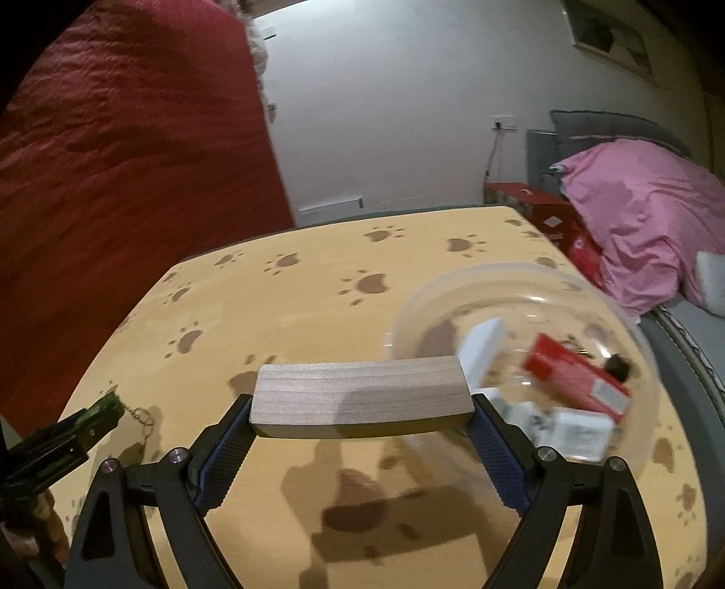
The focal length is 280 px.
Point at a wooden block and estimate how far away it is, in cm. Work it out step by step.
Pixel: (396, 397)
Endpoints: (359, 362), (362, 437)
Span in pixels = sqrt((362 - 359)^2 + (437 - 362)^2) = 75 px
True span ≈ 3.1 cm
Depth = focal length * true span / span in pixels = 280 * 3.1 / 75 = 11.6 cm
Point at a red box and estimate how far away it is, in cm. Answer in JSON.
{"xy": [552, 215], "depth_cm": 102.8}
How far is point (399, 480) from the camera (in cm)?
15.3
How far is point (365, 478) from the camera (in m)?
0.158
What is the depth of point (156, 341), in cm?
32.6
